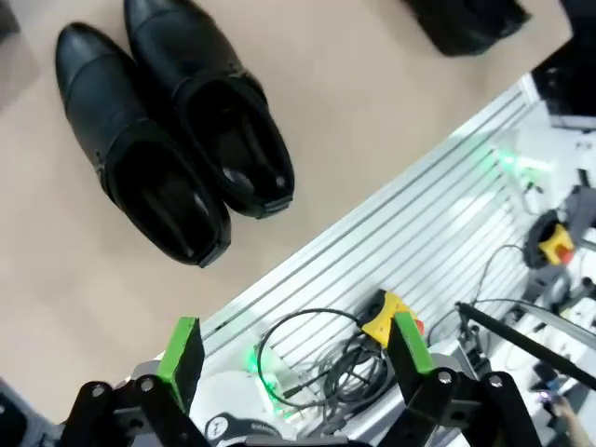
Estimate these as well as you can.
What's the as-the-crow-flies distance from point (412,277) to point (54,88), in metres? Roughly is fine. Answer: 0.62
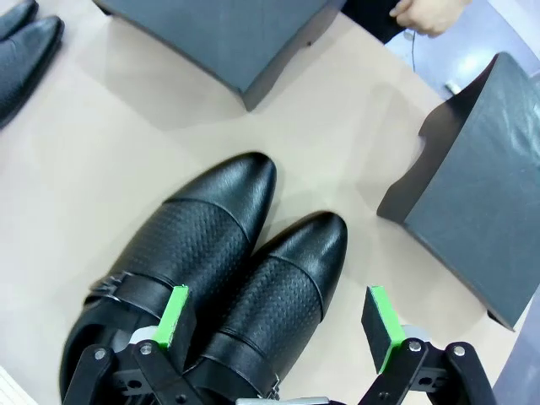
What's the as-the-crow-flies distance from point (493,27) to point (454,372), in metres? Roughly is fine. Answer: 2.58
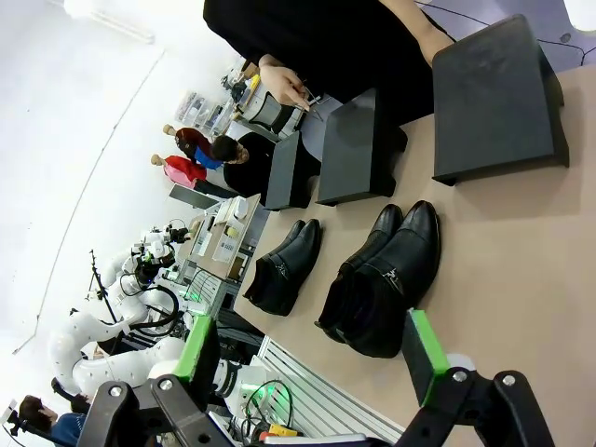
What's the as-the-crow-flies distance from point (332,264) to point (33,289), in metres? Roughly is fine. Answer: 5.05
